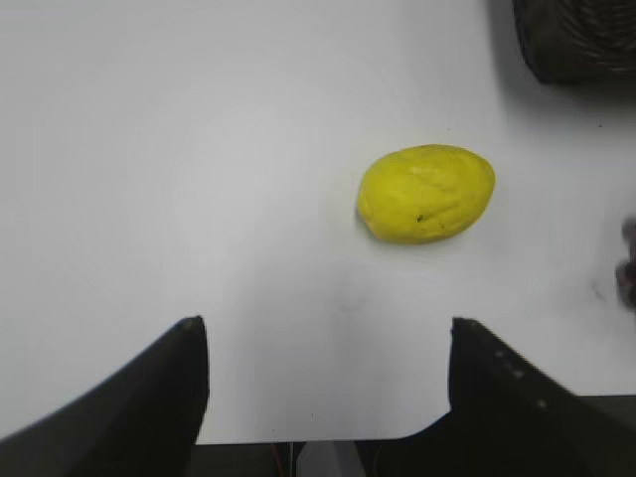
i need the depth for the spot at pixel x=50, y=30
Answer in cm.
~33.4 centimeters
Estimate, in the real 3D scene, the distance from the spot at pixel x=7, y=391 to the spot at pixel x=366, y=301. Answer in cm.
~23.4 centimeters
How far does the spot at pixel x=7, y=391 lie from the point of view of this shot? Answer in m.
~0.309 meters
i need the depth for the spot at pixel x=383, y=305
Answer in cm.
~32.5 centimeters
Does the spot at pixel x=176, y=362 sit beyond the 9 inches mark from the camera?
nope
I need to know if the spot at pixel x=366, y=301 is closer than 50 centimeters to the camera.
yep
